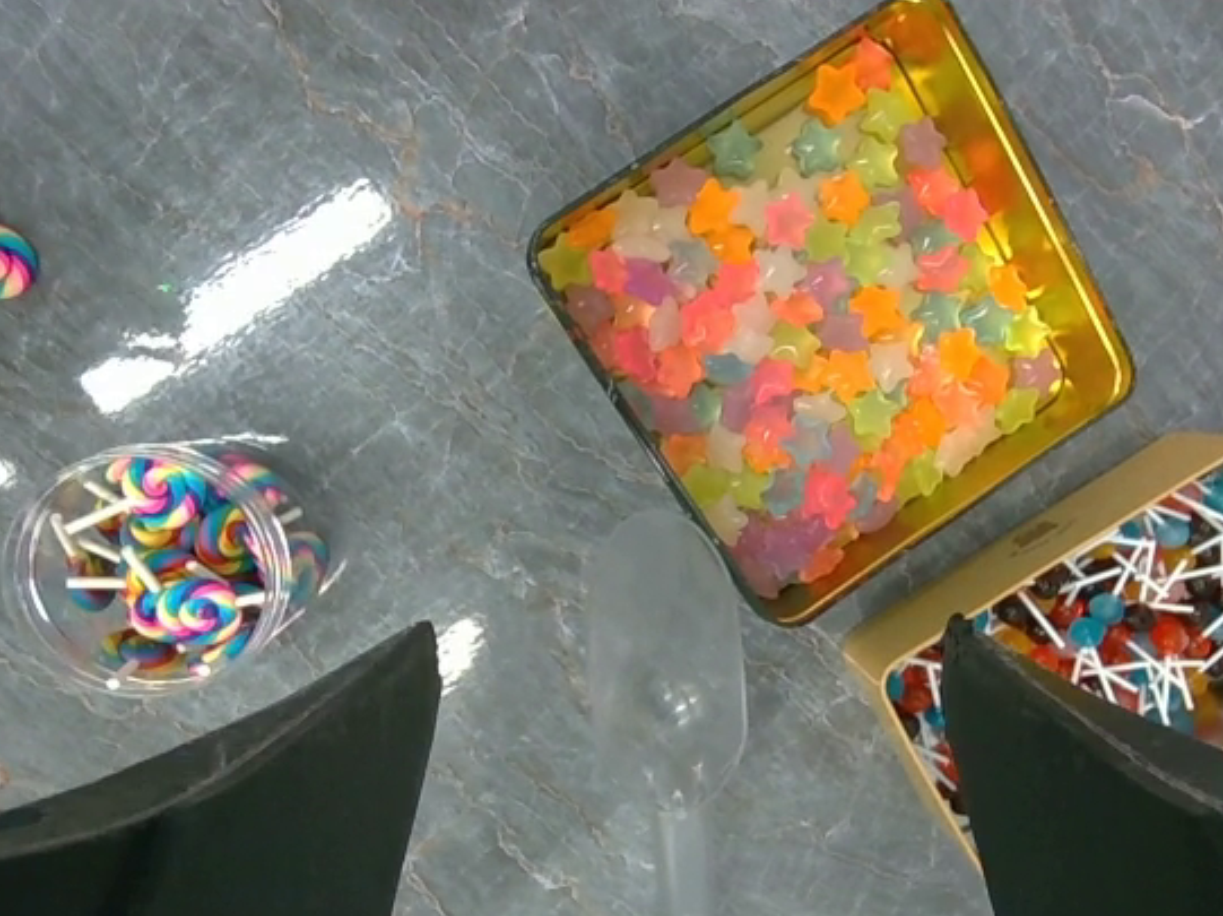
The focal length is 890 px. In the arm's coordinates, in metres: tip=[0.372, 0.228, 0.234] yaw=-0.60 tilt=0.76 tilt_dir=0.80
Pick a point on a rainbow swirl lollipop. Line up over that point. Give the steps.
Rainbow swirl lollipop: pixel (14, 261)
Spot straight below the gripper: (605, 518)
Error right in the image: about -0.208 m
Error up in the image: about 0.097 m
Image right, in the arm's axes = (cos(yaw), sin(yaw)) = (cos(-0.60), sin(-0.60)) = (0.825, -0.565)
Image up, in the arm's axes = (-sin(yaw), cos(yaw)) = (0.565, 0.825)
Move = error right * image right + error up * image up = -0.208 * (0.825, -0.565) + 0.097 * (0.565, 0.825) = (-0.117, 0.198) m
New position = tip + move = (0.372, 0.228) + (-0.117, 0.198) = (0.255, 0.426) m
Distance to move = sqrt((-0.117)^2 + 0.198^2) = 0.230 m
Lined up to begin with (within 0.02 m)? 0.230 >= 0.02, so no
